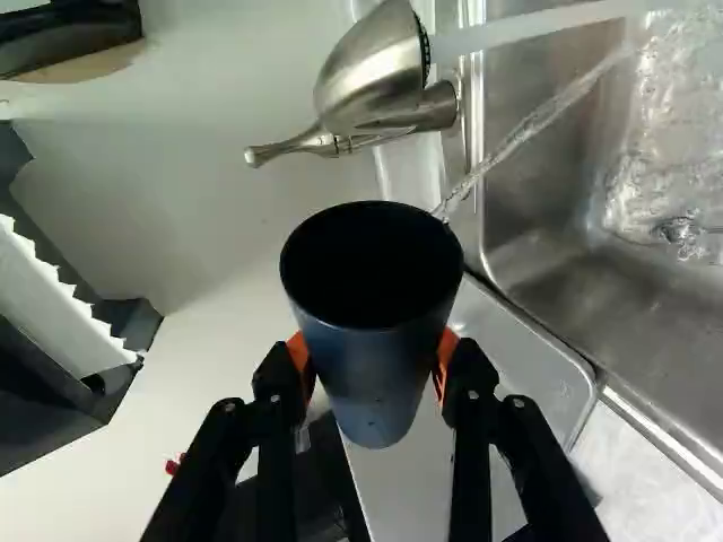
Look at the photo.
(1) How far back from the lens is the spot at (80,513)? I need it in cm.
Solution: approx. 60.1 centimetres
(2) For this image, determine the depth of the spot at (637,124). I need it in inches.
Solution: approx. 13.4 inches
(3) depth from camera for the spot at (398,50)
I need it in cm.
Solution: approx. 12.6 centimetres
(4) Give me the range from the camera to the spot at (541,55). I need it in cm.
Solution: approx. 30.4 centimetres
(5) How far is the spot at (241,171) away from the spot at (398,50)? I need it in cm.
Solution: approx. 34.8 centimetres
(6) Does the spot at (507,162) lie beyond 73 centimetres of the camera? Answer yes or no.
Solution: no
